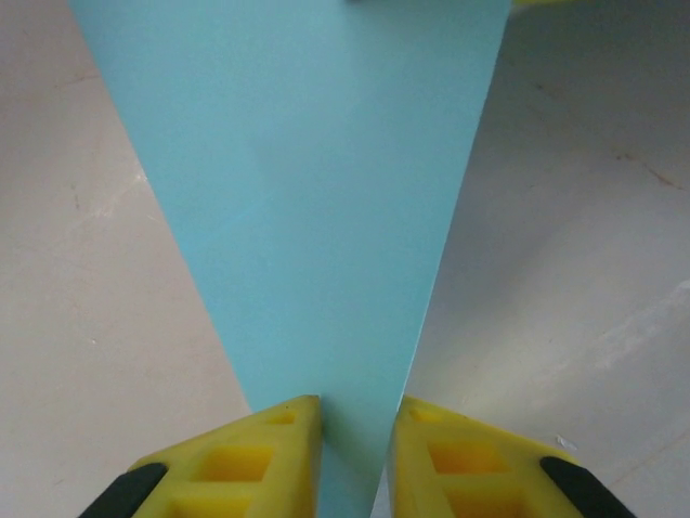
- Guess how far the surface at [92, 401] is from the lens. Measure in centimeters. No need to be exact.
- Depth: 13 centimeters.
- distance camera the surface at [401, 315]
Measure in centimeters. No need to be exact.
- I'd estimate 11 centimeters.
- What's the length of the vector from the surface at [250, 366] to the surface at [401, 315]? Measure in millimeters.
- Estimated: 43 millimeters.
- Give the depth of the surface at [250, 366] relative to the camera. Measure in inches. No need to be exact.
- Depth: 5 inches.
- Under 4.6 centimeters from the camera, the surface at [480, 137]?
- no
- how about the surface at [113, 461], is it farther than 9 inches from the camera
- no
